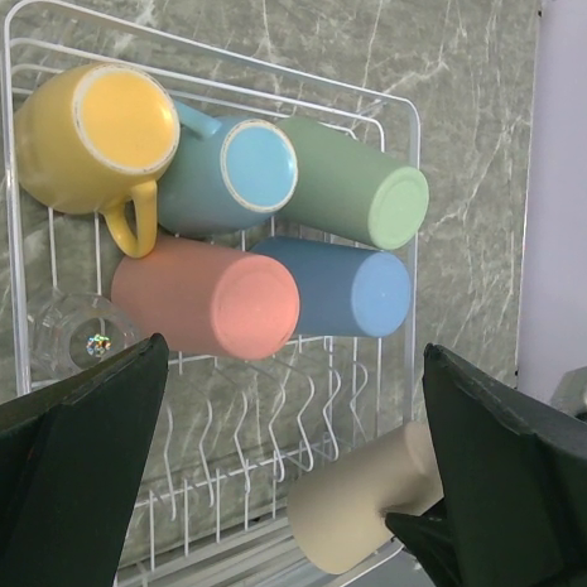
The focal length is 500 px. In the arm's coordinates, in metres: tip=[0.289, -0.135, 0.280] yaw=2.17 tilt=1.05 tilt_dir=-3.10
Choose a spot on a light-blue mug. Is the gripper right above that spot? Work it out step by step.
Light-blue mug: at (232, 173)
Going straight down, the gripper lands at: (95, 310)
Gap right in the image ~ 0.067 m
Gap up in the image ~ 0.081 m
Image right, in the arm's axes = (cos(yaw), sin(yaw)) = (cos(2.17), sin(2.17)) = (-0.564, 0.826)
Image up, in the arm's axes = (-sin(yaw), cos(yaw)) = (-0.826, -0.564)
Move = gap right * image right + gap up * image up = 0.067 * (-0.564, 0.826) + 0.081 * (-0.826, -0.564) = (-0.105, 0.010) m
Target = tip + move = (0.289, -0.135) + (-0.105, 0.010) = (0.184, -0.125) m
Length of the move = sqrt((-0.105)**2 + 0.010**2) = 0.105 m
Lined up (within 0.02 m)? 0.105 >= 0.02, so no
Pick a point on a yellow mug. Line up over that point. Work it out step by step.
Yellow mug: at (97, 131)
Going straight down, the gripper lands at: (95, 310)
Gap right in the image ~ -0.010 m
Gap up in the image ~ 0.092 m
Image right, in the arm's axes = (cos(yaw), sin(yaw)) = (cos(2.17), sin(2.17)) = (-0.564, 0.826)
Image up, in the arm's axes = (-sin(yaw), cos(yaw)) = (-0.826, -0.564)
Move = gap right * image right + gap up * image up = -0.010 * (-0.564, 0.826) + 0.092 * (-0.826, -0.564) = (-0.070, -0.060) m
Target = tip + move = (0.289, -0.135) + (-0.070, -0.060) = (0.219, -0.195) m
Length of the move = sqrt((-0.070)**2 + (-0.060)**2) = 0.092 m
Lined up to begin with (within 0.02 m)? 0.092 >= 0.02, so no
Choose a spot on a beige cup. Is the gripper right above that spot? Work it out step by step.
Beige cup: at (338, 504)
Going straight down, the gripper lands at: (95, 310)
Gap right in the image ~ 0.172 m
Gap up in the image ~ -0.159 m
Image right, in the arm's axes = (cos(yaw), sin(yaw)) = (cos(2.17), sin(2.17)) = (-0.564, 0.826)
Image up, in the arm's axes = (-sin(yaw), cos(yaw)) = (-0.826, -0.564)
Move = gap right * image right + gap up * image up = 0.172 * (-0.564, 0.826) + (-0.159) * (-0.826, -0.564) = (0.034, 0.232) m
Target = tip + move = (0.289, -0.135) + (0.034, 0.232) = (0.323, 0.097) m
Length of the move = sqrt(0.034**2 + 0.232**2) = 0.234 m
Lined up (within 0.02 m)? 0.234 >= 0.02, so no
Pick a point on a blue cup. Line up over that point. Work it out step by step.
Blue cup: at (354, 289)
Going straight down, the gripper lands at: (95, 310)
Gap right in the image ~ 0.145 m
Gap up in the image ~ 0.011 m
Image right, in the arm's axes = (cos(yaw), sin(yaw)) = (cos(2.17), sin(2.17)) = (-0.564, 0.826)
Image up, in the arm's axes = (-sin(yaw), cos(yaw)) = (-0.826, -0.564)
Move = gap right * image right + gap up * image up = 0.145 * (-0.564, 0.826) + 0.011 * (-0.826, -0.564) = (-0.091, 0.114) m
Target = tip + move = (0.289, -0.135) + (-0.091, 0.114) = (0.198, -0.021) m
Length of the move = sqrt((-0.091)**2 + 0.114**2) = 0.146 m
Lined up to begin with (within 0.02 m)? 0.146 >= 0.02, so no
